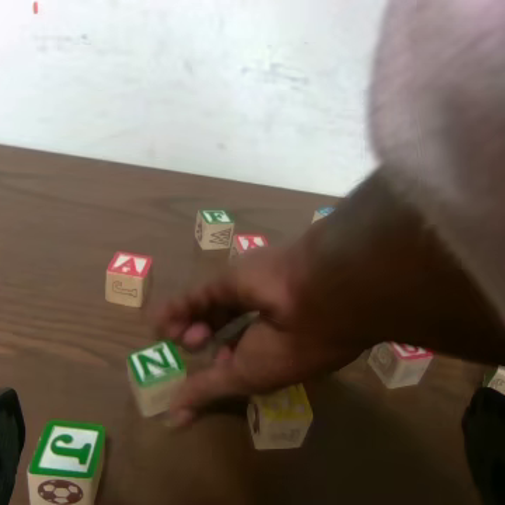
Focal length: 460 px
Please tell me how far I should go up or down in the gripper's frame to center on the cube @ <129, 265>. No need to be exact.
down by 9 centimeters

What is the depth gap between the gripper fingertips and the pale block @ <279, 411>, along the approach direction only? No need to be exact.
roughly 13 centimeters

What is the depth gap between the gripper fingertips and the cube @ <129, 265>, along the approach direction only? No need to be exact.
roughly 25 centimeters

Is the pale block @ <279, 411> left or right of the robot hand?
right

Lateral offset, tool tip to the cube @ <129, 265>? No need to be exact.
left by 9 centimeters

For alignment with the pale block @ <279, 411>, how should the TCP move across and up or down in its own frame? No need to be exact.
right by 2 centimeters, down by 13 centimeters

